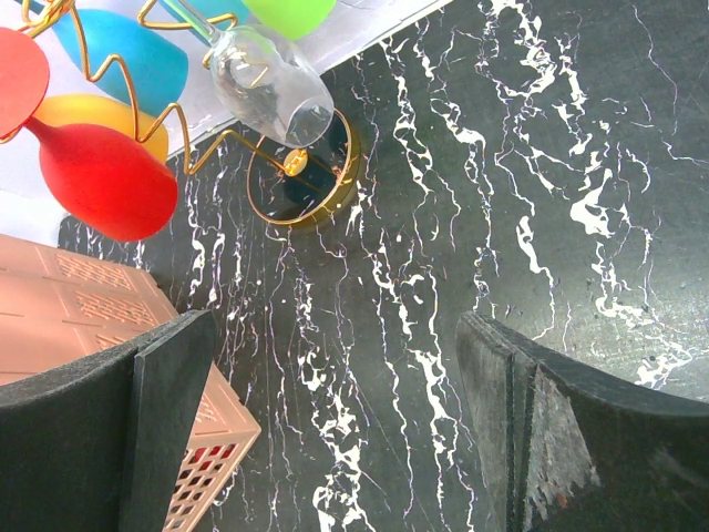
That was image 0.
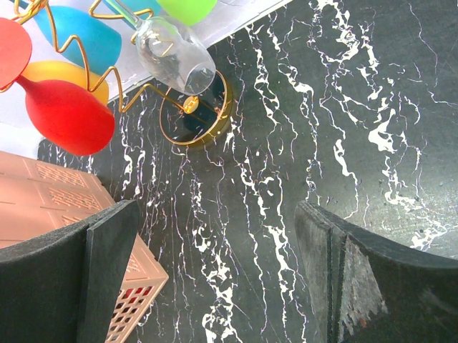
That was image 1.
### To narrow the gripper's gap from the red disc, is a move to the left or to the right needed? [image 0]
left

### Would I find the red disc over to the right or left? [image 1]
left

